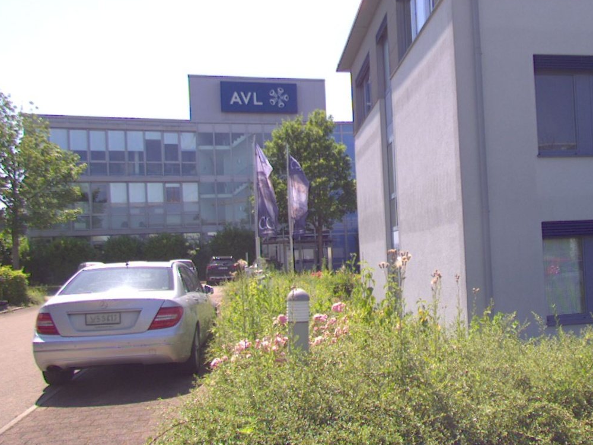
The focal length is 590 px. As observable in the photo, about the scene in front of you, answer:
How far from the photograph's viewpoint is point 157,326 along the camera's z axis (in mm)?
6988

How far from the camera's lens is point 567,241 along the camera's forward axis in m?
11.0

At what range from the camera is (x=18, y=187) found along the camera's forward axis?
33341mm

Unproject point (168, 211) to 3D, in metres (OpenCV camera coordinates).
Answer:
(-8.97, -0.75, 44.46)

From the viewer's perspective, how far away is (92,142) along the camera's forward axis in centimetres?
4382

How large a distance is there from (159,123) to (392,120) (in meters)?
31.0

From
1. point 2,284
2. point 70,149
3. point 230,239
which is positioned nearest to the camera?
point 2,284

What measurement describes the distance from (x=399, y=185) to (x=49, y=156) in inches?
1037

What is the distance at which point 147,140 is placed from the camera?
4454cm

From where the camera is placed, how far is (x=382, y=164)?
18.5 m

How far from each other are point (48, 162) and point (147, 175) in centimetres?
1151

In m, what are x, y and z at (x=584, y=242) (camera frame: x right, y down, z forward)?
(5.69, 0.39, 11.05)

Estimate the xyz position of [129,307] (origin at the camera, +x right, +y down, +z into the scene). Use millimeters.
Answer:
(-1805, 911, 6834)

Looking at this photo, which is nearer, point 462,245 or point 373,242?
point 462,245

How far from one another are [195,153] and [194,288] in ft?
122

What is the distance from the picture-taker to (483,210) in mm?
10797

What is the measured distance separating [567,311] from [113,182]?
123ft

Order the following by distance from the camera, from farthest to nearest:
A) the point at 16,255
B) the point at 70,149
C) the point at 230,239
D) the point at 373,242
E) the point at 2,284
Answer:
the point at 70,149 → the point at 230,239 → the point at 16,255 → the point at 2,284 → the point at 373,242

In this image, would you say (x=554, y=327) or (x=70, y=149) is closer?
(x=554, y=327)

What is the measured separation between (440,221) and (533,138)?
2.54 metres

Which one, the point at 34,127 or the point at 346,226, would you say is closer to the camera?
the point at 34,127

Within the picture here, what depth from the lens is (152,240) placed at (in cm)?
4041

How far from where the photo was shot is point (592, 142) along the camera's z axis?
440 inches
